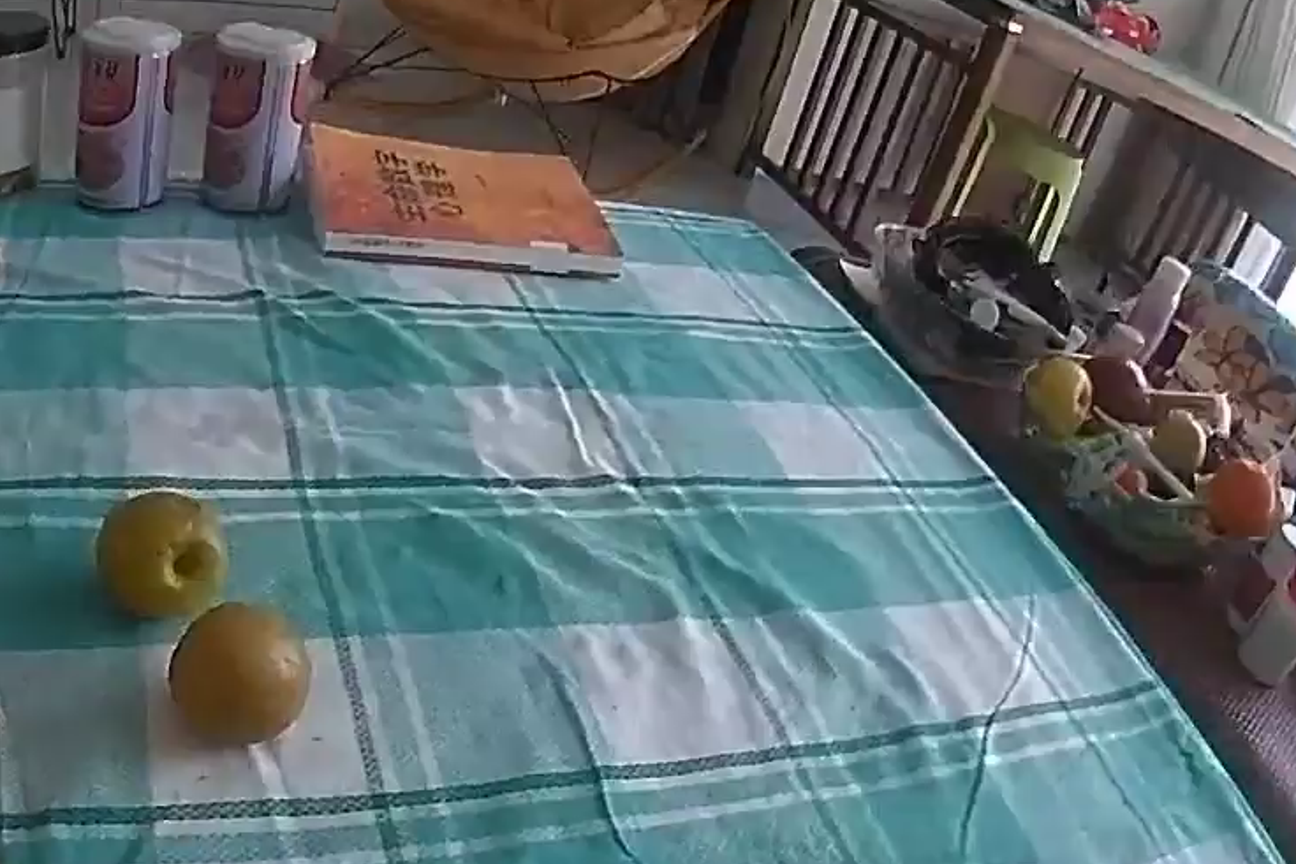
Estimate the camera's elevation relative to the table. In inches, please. about 10.7 inches
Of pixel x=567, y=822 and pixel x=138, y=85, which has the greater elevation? pixel x=138, y=85
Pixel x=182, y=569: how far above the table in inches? about 0.7 inches
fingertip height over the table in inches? about 6.4 inches
